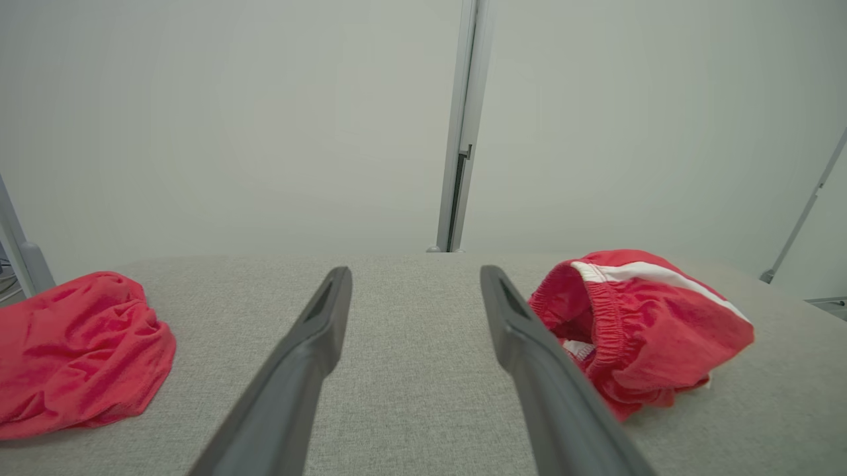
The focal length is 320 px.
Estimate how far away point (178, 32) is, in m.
0.569
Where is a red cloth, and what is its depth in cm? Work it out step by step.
Pixel: (645, 326)
Opposite edges: (592, 253), (696, 387)
Size in pixels = sqrt((696 - 592)^2 + (387 - 253)^2) = 170 px
Real size ≈ 11.6 cm
Distance from the camera = focal length * real size / size in pixels = 320 * 11.6 / 170 = 21.8 cm
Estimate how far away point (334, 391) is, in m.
0.248
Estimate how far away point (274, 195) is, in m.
0.725
